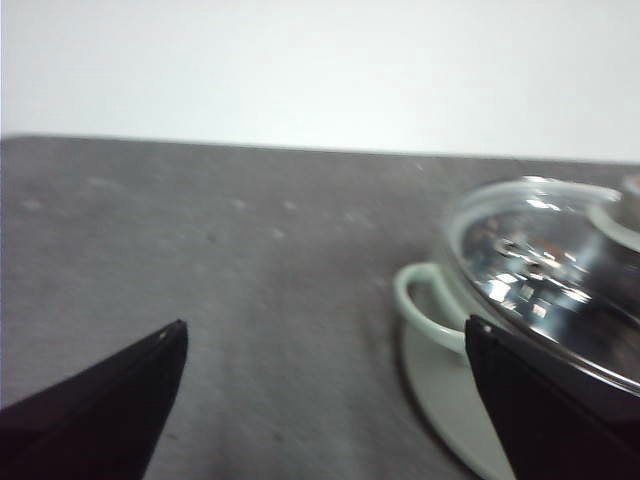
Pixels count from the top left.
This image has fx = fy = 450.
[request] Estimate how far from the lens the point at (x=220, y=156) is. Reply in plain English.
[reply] The distance between the lens and the point at (x=220, y=156) is 71.0 centimeters.
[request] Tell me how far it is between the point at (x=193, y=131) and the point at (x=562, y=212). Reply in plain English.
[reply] The vector from the point at (x=193, y=131) to the point at (x=562, y=212) has a length of 56.6 centimeters.
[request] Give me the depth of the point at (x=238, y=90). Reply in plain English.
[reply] The point at (x=238, y=90) is at a depth of 71.2 centimeters.
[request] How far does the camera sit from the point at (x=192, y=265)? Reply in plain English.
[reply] Seen from the camera, the point at (x=192, y=265) lies at a depth of 47.3 centimeters.
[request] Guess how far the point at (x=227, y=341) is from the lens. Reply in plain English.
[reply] The point at (x=227, y=341) has a depth from the camera of 39.2 centimeters.
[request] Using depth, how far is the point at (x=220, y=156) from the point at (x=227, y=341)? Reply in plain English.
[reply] The distance of the point at (x=220, y=156) from the point at (x=227, y=341) is about 39.4 centimeters.
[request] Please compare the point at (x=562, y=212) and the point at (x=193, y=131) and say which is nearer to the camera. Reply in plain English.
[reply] Looking at the point at (x=562, y=212) and the point at (x=193, y=131), what sits nearer the lens is the point at (x=562, y=212).
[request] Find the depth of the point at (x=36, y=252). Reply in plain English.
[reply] Looking through the camera, the point at (x=36, y=252) is about 46.2 centimeters away.
